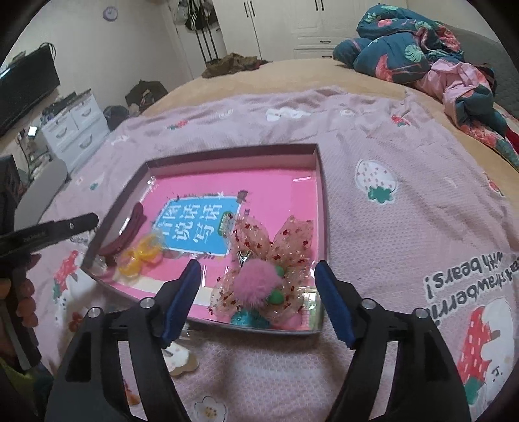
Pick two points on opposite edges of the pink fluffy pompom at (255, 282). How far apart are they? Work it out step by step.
True span ≈ 2.7 cm
Edge pixels: (240, 269), (269, 294)
Span in the image = sqrt((269 - 240)^2 + (294 - 269)^2) = 38 px
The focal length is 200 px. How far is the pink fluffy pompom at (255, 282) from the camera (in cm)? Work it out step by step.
Distance from the camera = focal length * true span / span in the image = 200 * 2.7 / 38 = 14.2 cm
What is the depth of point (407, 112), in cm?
34.1
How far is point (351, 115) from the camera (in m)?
0.360
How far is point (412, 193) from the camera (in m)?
0.196
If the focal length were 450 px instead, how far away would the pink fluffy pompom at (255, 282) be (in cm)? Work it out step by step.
Distance from the camera = focal length * true span / span in the image = 450 * 2.7 / 38 = 32.0 cm
